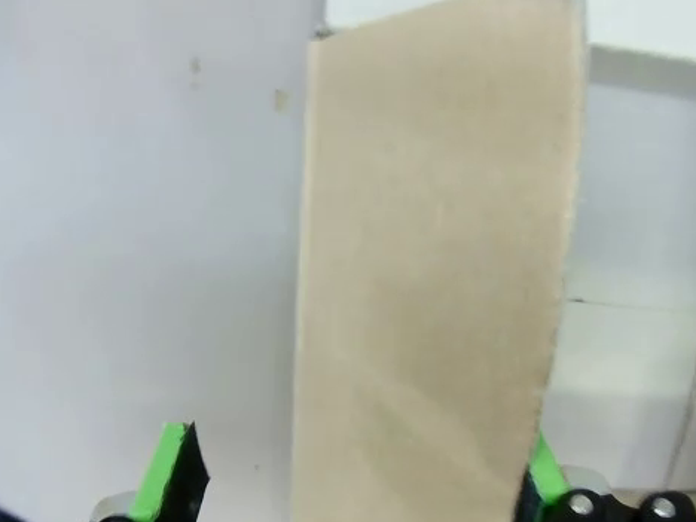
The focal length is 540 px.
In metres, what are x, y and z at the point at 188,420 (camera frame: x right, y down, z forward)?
(-0.114, 0.116, 0.367)

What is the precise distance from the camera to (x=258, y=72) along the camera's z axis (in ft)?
1.019

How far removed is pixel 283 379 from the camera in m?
0.344

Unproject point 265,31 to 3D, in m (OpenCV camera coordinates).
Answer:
(-0.048, -0.139, 0.305)

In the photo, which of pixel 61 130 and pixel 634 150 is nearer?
pixel 634 150

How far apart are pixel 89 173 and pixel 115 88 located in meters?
0.063

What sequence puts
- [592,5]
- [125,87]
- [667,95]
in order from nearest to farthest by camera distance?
[592,5]
[667,95]
[125,87]

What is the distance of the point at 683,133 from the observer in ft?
0.880

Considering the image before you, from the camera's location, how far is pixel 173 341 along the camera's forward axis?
0.357 meters

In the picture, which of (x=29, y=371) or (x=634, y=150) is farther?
(x=29, y=371)

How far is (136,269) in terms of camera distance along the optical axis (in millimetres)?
352

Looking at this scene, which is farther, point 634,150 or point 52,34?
point 52,34

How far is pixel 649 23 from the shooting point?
178 millimetres

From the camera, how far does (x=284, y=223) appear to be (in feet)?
1.067

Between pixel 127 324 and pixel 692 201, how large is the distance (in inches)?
15.03

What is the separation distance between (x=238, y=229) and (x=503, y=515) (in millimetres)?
254

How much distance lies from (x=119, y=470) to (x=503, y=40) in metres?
0.419

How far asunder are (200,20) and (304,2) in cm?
6.9

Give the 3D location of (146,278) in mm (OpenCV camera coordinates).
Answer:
(-138, 12, 352)

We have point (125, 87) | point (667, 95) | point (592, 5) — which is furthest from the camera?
point (125, 87)

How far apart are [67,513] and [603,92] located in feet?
1.779

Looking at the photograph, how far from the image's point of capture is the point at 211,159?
327 mm

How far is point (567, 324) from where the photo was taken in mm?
302
